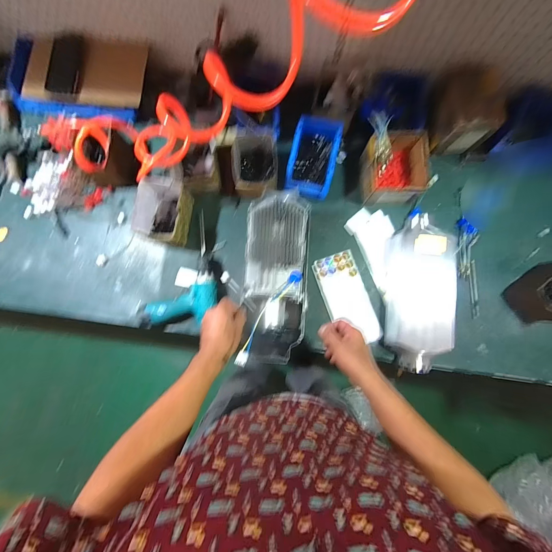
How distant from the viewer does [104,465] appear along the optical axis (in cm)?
32.7

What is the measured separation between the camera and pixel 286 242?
554mm

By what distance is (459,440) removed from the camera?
136.9 cm

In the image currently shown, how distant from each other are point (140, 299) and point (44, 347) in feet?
4.191

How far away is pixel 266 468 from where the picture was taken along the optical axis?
27.1cm

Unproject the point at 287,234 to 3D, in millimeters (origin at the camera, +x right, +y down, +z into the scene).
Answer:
(24, -87, 555)

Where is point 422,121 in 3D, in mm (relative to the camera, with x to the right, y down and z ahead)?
(384, -404, 697)

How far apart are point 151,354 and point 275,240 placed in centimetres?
129.7

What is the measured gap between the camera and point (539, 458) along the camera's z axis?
128.6 centimetres

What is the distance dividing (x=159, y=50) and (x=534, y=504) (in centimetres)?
222.9

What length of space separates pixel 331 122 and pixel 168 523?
0.794m

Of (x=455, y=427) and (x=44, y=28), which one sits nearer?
(x=44, y=28)

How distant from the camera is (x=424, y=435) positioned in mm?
382

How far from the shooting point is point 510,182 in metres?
0.734

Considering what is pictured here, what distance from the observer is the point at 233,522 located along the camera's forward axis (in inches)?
8.10

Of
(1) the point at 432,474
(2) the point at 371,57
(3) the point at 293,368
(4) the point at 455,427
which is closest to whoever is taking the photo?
(1) the point at 432,474

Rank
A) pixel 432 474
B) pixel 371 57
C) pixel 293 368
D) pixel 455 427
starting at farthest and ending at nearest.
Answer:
pixel 455 427, pixel 293 368, pixel 371 57, pixel 432 474

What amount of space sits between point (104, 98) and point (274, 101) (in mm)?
688

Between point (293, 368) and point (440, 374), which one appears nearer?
point (293, 368)

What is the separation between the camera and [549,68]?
0.621 m

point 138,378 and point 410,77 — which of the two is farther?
point 138,378

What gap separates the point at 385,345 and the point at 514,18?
0.749 m

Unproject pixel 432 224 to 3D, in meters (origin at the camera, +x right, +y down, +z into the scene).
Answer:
(0.413, -0.134, 0.699)
